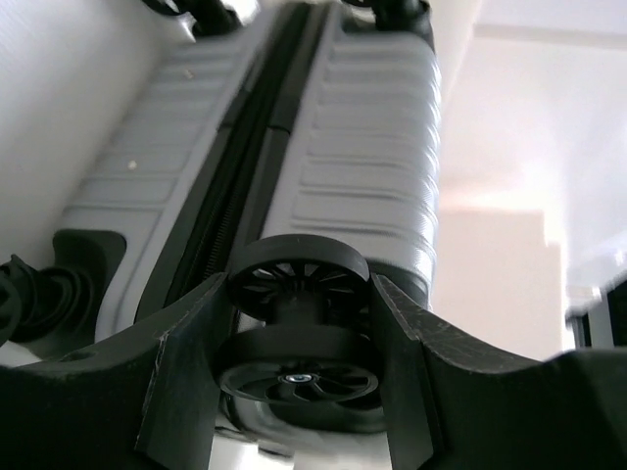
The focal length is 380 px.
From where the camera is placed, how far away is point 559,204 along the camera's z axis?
3.183 ft

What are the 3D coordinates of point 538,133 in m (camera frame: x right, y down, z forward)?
(0.442, -0.213, 0.756)

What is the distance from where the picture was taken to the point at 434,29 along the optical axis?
1.914 ft

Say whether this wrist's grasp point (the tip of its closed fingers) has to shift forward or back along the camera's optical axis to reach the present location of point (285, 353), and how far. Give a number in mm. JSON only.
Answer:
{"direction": "back", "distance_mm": 41}

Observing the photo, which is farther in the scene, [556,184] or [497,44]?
[556,184]

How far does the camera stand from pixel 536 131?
0.751 meters

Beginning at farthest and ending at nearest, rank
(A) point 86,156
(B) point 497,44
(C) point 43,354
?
(B) point 497,44, (A) point 86,156, (C) point 43,354

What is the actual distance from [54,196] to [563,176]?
0.970 m

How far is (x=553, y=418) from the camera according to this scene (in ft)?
0.129

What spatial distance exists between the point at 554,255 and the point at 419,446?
94.5cm

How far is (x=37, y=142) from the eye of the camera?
0.229m

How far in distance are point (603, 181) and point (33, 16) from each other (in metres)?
1.042

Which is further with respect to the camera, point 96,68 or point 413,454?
point 96,68

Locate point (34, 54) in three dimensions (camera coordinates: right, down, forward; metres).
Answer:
(-0.167, -0.111, 0.225)

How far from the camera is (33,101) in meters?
0.226

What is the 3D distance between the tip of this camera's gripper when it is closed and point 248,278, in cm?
2.6

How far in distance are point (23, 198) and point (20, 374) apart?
9.10 inches

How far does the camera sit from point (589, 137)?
74.5 cm

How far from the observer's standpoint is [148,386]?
0.073 meters

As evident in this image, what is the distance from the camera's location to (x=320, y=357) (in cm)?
10.8

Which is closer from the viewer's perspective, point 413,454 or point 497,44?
point 413,454

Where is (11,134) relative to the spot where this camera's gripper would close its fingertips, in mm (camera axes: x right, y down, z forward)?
(-167, -76, 65)

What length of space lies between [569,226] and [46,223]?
121.3cm

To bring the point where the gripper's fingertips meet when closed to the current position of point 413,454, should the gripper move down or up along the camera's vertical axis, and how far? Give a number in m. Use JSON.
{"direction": "down", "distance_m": 0.031}

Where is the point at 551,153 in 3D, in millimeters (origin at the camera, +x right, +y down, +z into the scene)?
(496, -184, 801)

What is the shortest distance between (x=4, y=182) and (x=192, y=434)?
20.1cm

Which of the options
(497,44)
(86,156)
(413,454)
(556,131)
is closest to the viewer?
(413,454)
